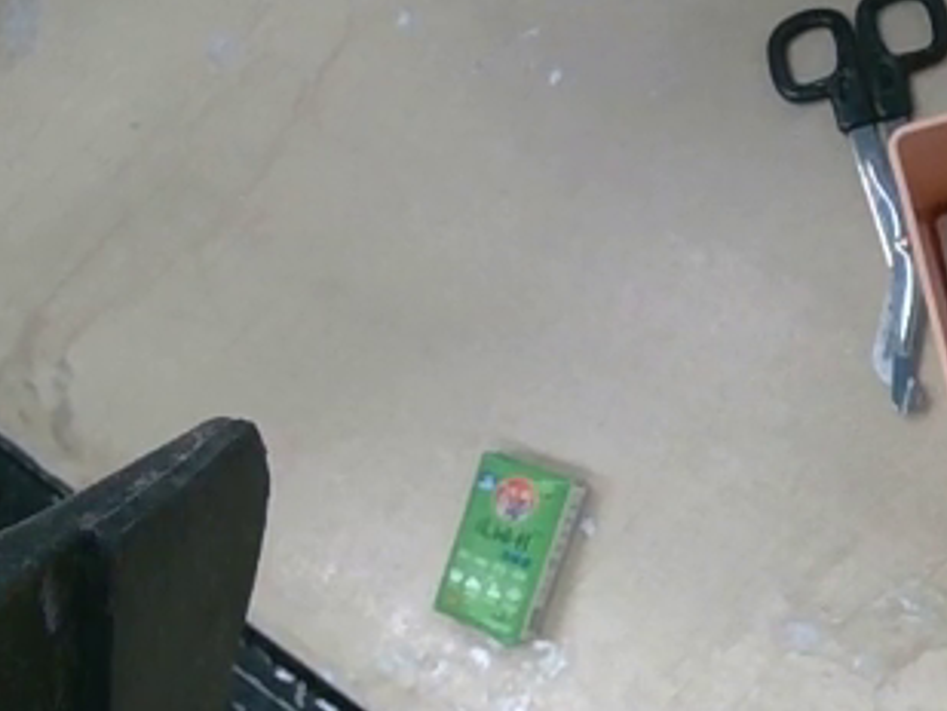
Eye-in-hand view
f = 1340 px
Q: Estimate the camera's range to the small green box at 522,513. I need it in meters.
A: about 0.448 m
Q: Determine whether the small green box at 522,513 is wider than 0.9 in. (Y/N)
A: Y
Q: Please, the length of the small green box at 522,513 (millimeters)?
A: about 57 mm
